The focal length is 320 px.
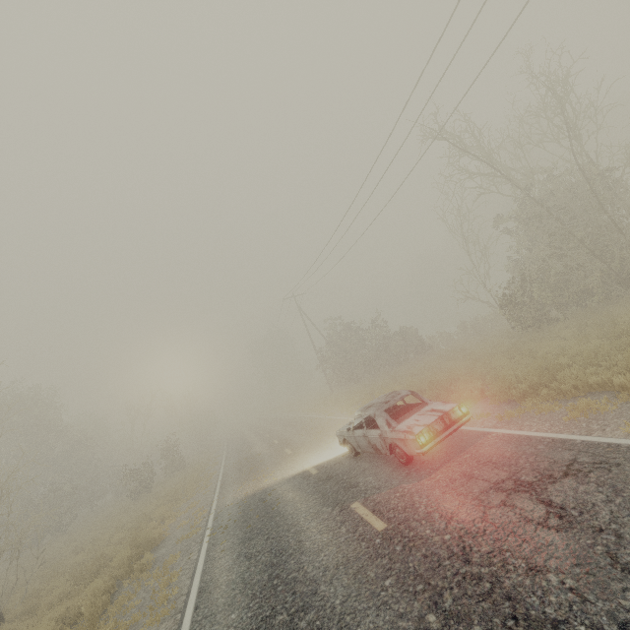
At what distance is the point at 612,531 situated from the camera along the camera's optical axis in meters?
3.41

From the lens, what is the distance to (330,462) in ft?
34.3

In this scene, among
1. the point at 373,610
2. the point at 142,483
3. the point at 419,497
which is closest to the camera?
the point at 373,610

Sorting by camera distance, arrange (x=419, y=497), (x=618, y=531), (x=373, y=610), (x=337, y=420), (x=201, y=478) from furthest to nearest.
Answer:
(x=201, y=478), (x=337, y=420), (x=419, y=497), (x=373, y=610), (x=618, y=531)

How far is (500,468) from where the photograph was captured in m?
5.61

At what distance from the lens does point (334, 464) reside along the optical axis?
10070 millimetres

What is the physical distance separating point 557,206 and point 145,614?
70.0 ft

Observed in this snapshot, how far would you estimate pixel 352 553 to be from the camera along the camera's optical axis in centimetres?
511

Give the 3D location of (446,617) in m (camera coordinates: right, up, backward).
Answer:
(1.38, -3.18, -3.31)

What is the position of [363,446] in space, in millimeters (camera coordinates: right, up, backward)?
(1373, -3703, -8875)

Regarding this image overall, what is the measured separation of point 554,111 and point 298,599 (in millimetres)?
19064

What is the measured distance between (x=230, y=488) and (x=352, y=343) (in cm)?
2005

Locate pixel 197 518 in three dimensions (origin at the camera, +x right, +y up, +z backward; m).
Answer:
(-4.61, -7.97, -12.35)

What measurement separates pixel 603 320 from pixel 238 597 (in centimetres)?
1410

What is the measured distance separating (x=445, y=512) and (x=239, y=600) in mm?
3832

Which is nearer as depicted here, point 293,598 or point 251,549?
point 293,598

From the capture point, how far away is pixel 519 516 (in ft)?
13.9

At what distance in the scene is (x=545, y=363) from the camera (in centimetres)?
973

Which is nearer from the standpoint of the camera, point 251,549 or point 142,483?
point 251,549

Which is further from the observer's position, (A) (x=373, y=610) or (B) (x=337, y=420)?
(B) (x=337, y=420)

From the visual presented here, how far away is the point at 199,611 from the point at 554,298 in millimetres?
17376

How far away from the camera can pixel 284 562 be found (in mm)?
5852
